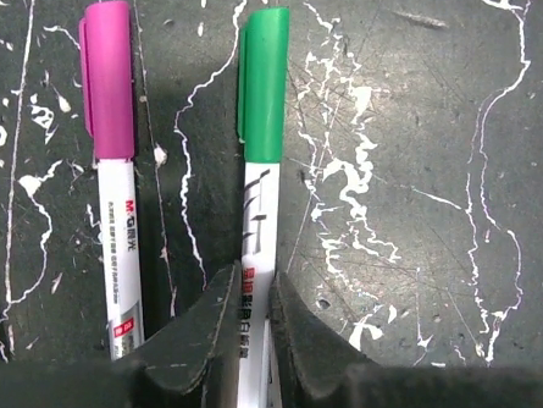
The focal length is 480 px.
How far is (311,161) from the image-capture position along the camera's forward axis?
0.149m

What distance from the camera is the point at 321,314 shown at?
0.157 meters

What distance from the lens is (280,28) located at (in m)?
0.137

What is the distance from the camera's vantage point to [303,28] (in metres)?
0.142

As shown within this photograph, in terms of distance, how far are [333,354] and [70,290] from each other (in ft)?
0.323

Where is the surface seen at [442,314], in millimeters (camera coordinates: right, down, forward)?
(58, 37, 162)

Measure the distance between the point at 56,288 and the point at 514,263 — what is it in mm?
150

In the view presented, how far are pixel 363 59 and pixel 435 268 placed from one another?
71mm

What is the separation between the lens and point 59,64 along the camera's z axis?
137mm

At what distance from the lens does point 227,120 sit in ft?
0.473

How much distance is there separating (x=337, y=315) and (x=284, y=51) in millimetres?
85

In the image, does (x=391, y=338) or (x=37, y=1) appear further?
(x=391, y=338)

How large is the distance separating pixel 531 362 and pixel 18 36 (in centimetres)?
19.6

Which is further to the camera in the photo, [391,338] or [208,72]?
[391,338]

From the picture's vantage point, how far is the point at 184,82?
0.141 meters

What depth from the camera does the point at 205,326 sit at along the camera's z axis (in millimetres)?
95

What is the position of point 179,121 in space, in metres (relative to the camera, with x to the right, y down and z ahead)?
(-0.027, -0.024, 0.143)

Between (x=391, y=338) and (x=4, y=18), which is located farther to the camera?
(x=391, y=338)

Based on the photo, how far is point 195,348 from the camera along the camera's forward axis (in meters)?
0.083

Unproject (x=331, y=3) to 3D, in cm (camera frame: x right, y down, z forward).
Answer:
(1.7, -5.9, 14.1)

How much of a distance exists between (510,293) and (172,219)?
116 mm
